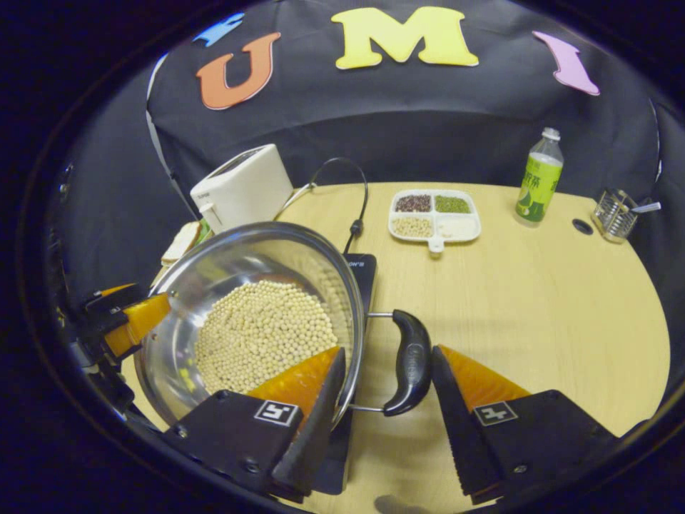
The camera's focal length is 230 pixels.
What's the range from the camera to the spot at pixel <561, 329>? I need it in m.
About 0.178 m from the camera.
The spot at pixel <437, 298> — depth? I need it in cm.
27.6 cm or so.
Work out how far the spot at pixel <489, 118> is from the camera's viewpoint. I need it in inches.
I'd say 15.3 in.
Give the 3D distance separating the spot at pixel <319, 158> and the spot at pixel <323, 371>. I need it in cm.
approx 63.2 cm
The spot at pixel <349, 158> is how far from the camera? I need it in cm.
Roughly 59.0 cm from the viewpoint.
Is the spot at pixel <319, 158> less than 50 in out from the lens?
yep
